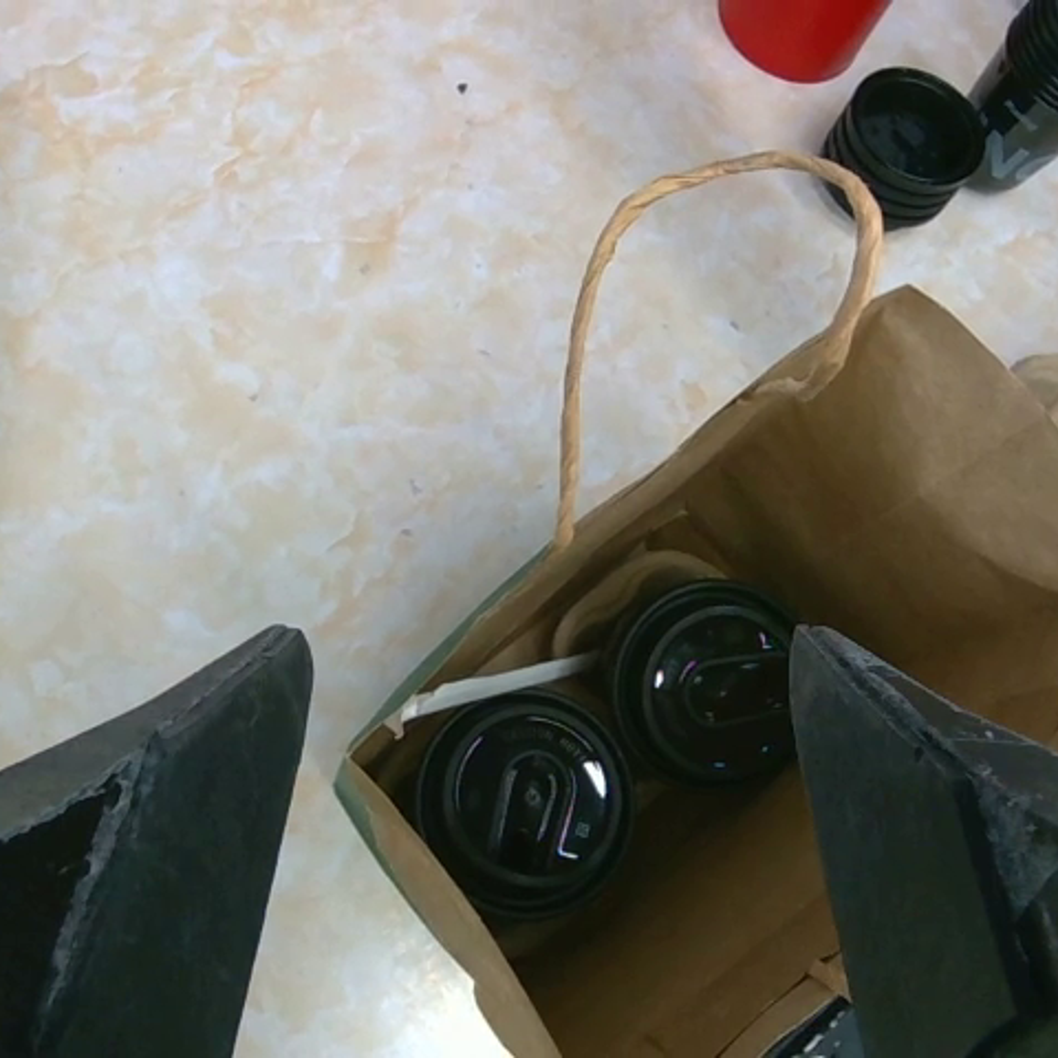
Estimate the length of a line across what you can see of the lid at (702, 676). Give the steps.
Physical span ≈ 8.2 cm
Edge pixels: (702, 580), (702, 783)
Span in the image = 783 − 580 = 203 px
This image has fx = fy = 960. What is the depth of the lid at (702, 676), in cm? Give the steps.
Depth = focal length × physical span ÷ span in the image = 960 × 8.2 ÷ 203 = 38.8 cm
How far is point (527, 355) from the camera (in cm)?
55.1
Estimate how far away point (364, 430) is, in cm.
51.8
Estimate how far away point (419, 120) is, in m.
0.583
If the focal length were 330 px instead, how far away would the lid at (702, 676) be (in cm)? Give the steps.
Depth = focal length × physical span ÷ span in the image = 330 × 8.2 ÷ 203 = 13.3 cm
